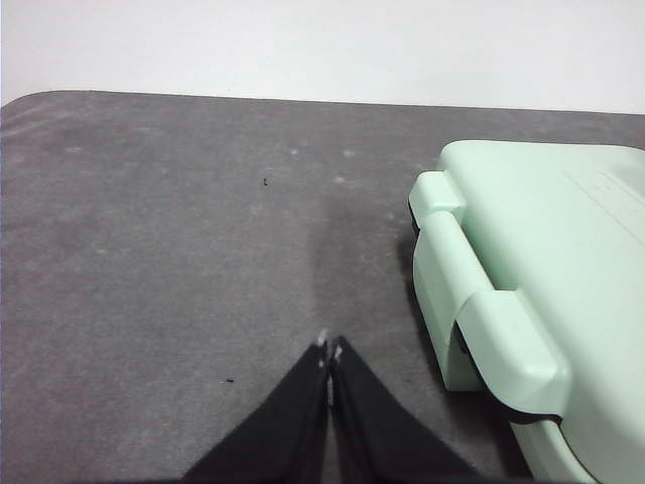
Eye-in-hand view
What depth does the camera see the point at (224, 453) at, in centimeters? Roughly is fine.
The point at (224, 453) sits about 7 centimeters away.

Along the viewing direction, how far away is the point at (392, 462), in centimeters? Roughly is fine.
Approximately 7 centimeters.

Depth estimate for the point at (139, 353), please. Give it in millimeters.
I'd estimate 267 millimeters.

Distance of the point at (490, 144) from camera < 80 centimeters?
yep

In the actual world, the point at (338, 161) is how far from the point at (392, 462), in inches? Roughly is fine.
About 18 inches.

